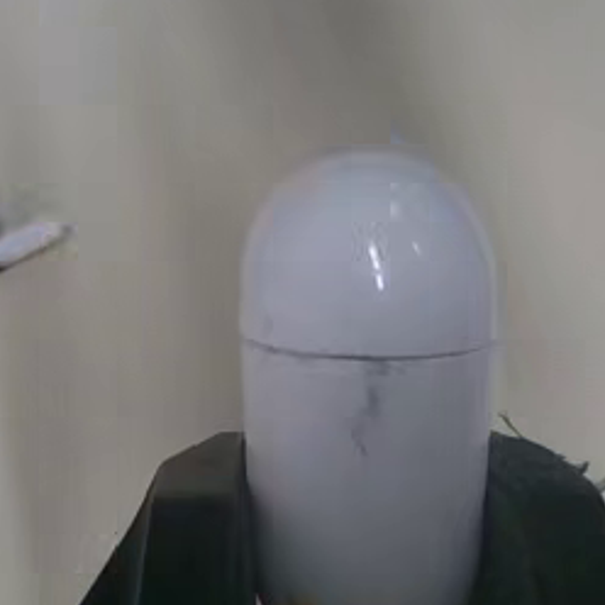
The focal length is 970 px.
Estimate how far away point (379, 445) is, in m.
0.072
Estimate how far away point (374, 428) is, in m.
0.072
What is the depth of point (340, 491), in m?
0.073
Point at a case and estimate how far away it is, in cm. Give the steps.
Pixel: (367, 401)
Opposite edges: (242, 408), (491, 408)
Size in the image = 491 - 242 = 249 px
Physical size: about 2.0 cm
Depth = focal length * physical size / size in the image = 970 * 2.0 / 249 = 7.8 cm
